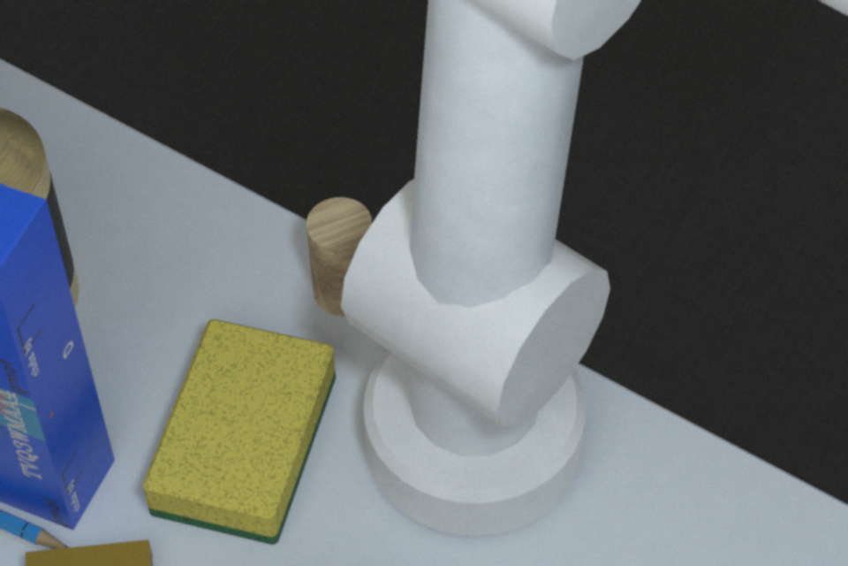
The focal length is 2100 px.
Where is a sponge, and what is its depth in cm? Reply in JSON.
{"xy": [240, 432], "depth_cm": 87.2}
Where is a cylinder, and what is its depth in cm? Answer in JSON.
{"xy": [334, 247], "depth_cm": 89.5}
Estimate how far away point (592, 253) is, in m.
1.923
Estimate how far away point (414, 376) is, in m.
0.830
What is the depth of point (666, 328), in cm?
187.3
